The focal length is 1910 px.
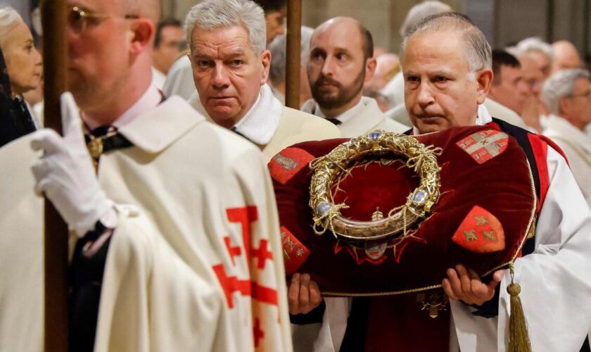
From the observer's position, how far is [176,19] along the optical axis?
1472 centimetres

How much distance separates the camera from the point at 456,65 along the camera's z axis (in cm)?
692

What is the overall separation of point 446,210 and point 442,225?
82mm

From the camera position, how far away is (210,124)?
5292 millimetres

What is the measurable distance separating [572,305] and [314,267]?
97 cm

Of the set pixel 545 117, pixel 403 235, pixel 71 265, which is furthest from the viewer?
pixel 545 117

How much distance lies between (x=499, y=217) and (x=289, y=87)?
196cm

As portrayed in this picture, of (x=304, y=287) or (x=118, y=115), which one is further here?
(x=304, y=287)

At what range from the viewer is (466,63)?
273 inches

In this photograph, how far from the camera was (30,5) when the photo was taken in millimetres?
7818

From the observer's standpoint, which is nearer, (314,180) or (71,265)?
(71,265)

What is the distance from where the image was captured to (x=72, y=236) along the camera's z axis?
500 centimetres

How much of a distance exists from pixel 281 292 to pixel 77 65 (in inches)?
34.5

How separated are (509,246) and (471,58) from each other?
123 centimetres

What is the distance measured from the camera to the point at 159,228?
16.5 feet

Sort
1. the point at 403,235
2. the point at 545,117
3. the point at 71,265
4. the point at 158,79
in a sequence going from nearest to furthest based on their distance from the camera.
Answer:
the point at 71,265
the point at 403,235
the point at 158,79
the point at 545,117

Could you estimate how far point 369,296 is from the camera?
619 centimetres

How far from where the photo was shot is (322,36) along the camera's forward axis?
9429 mm

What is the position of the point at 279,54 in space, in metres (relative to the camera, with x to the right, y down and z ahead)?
(-0.09, -0.66, 10.41)

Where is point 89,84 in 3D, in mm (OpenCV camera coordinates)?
(-537, -238, 4978)

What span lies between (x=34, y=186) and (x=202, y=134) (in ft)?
2.31

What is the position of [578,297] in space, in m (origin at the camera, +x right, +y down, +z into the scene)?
(0.96, 0.41, 6.48)
